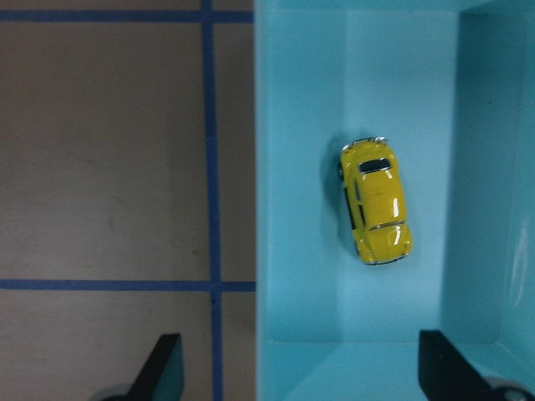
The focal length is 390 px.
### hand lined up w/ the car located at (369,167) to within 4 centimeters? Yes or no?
No

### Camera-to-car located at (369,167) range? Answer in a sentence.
I'd say 31.1 centimeters.

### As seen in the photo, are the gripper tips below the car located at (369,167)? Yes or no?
Yes.

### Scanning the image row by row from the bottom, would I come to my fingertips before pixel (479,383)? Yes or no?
No.

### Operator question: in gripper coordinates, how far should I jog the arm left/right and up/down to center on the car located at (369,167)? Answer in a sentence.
Go 6.8 centimeters to the right and 7.1 centimeters up.

